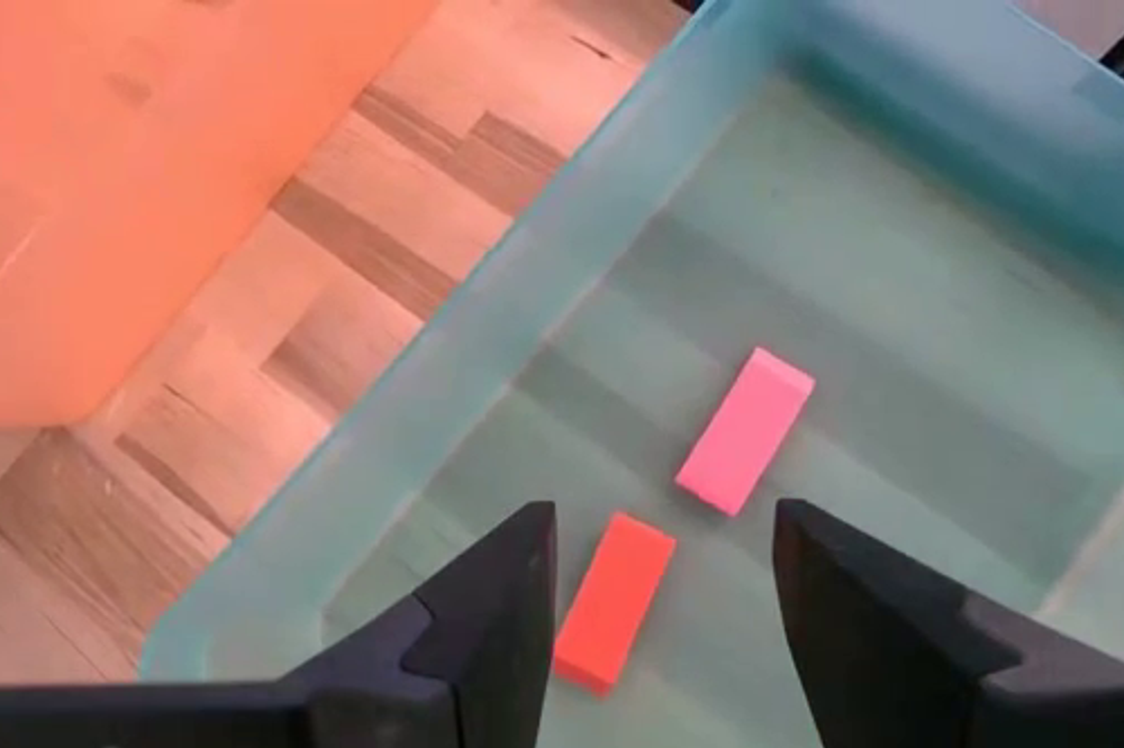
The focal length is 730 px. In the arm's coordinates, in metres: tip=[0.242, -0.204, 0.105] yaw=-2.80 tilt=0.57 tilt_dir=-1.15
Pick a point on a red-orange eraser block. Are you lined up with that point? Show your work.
Red-orange eraser block: at (632, 551)
Going straight down, the gripper lands at: (661, 545)
Error right in the picture: about -0.008 m
Error up in the picture: about -0.002 m
Picture right, in the arm's axes = (cos(yaw), sin(yaw)) = (cos(-2.80), sin(-2.80)) = (-0.942, -0.335)
Picture up, in the arm's axes = (-sin(yaw), cos(yaw)) = (0.335, -0.942)
Move = error right * picture right + error up * picture up = -0.008 * (-0.942, -0.335) + (-0.002) * (0.335, -0.942) = (0.007, 0.005) m
Goal = tip + move = (0.242, -0.204) + (0.007, 0.005) = (0.249, -0.199) m
Distance to move = sqrt(0.007^2 + 0.005^2) = 0.009 m
Lined up (within 0.02 m)? 0.009 < 0.02, so yes
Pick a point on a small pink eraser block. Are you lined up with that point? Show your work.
Small pink eraser block: at (758, 412)
Going straight down, the gripper lands at: (661, 545)
Error right in the picture: about 0.030 m
Error up in the picture: about 0.039 m
Picture right, in the arm's axes = (cos(yaw), sin(yaw)) = (cos(-2.80), sin(-2.80)) = (-0.942, -0.335)
Picture up, in the arm's axes = (-sin(yaw), cos(yaw)) = (0.335, -0.942)
Move = error right * picture right + error up * picture up = 0.030 * (-0.942, -0.335) + 0.039 * (0.335, -0.942) = (-0.015, -0.047) m
Goal = tip + move = (0.242, -0.204) + (-0.015, -0.047) = (0.227, -0.251) m
Distance to move = sqrt((-0.015)^2 + (-0.047)^2) = 0.049 m
Lined up (within 0.02 m)? 0.049 >= 0.02, so no
